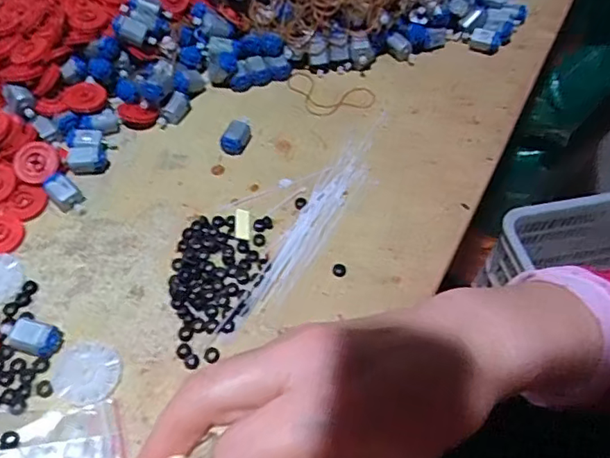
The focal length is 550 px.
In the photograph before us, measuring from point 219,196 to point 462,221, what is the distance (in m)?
0.19

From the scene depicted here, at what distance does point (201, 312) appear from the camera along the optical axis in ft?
1.21

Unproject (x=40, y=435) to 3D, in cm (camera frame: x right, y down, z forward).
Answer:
(-15.1, 11.8, 31.6)

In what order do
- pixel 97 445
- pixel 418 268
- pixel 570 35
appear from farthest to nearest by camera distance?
pixel 570 35 > pixel 418 268 > pixel 97 445

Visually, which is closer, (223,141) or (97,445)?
(97,445)

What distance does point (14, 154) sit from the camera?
0.42 m

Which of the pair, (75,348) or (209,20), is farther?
(209,20)

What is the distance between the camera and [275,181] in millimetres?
442

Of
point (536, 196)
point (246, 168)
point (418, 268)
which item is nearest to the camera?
point (418, 268)

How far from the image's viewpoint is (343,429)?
0.19 metres

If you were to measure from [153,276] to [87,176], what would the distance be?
0.358ft

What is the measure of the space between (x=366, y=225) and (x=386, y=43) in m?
0.20

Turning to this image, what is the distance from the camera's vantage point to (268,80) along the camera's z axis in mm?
495

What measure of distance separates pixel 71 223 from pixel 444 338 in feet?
0.97

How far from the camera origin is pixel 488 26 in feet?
1.77

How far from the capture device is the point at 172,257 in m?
0.39

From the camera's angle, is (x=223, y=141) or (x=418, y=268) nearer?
(x=418, y=268)

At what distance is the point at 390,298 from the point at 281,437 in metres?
0.20

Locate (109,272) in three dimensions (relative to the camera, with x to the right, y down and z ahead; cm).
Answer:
(-13.6, 3.0, 38.4)

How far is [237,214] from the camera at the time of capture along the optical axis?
415 mm

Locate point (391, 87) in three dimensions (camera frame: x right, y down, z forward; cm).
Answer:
(7.9, -13.1, 50.6)

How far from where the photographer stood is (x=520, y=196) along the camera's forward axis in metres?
1.00

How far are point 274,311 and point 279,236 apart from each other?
0.204ft
